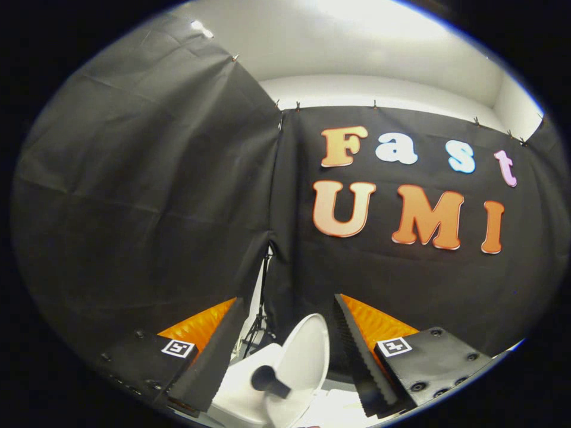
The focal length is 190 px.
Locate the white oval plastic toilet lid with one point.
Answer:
(303, 351)

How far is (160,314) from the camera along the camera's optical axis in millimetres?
570

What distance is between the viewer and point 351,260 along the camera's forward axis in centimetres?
93.0

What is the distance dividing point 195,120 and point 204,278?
80.4cm

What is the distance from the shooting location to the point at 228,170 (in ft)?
2.827

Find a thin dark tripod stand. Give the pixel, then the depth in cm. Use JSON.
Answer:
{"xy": [260, 315], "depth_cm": 119.8}

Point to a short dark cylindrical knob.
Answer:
[268,380]

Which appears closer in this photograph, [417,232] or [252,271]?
[417,232]

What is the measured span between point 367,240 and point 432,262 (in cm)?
38.2

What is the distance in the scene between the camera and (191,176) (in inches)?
27.25

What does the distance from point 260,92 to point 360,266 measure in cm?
127.5

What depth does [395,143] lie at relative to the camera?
2.977 ft

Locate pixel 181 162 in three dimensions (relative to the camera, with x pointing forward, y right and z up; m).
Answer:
(0.629, -0.400, 0.226)

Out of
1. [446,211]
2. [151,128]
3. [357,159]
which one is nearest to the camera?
[151,128]

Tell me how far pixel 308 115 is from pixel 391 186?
84.1 cm

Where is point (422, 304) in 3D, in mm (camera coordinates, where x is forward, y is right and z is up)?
(669, 686, -525)

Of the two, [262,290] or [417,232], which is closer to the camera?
[417,232]

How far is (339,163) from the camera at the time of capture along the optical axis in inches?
41.60

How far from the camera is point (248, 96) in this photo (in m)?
0.855

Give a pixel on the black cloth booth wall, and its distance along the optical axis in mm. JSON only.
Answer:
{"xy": [143, 196], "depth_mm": 523}

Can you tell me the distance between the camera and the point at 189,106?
0.578 metres
